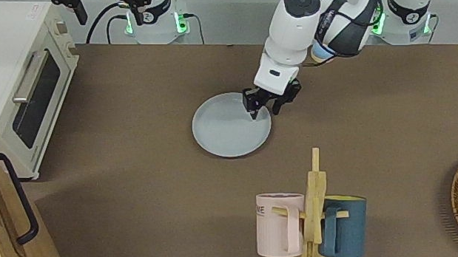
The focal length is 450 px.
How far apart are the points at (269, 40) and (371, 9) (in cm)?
20.9
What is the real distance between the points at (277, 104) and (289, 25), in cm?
29.2
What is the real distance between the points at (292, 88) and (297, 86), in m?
0.01
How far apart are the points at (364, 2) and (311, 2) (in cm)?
11.9
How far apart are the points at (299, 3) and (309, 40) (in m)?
0.08
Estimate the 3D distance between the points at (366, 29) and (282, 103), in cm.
28.4
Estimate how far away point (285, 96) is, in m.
1.09
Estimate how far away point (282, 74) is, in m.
0.91
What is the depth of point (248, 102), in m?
1.01
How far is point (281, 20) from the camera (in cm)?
83.6
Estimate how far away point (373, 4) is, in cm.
88.0
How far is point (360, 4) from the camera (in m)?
0.89
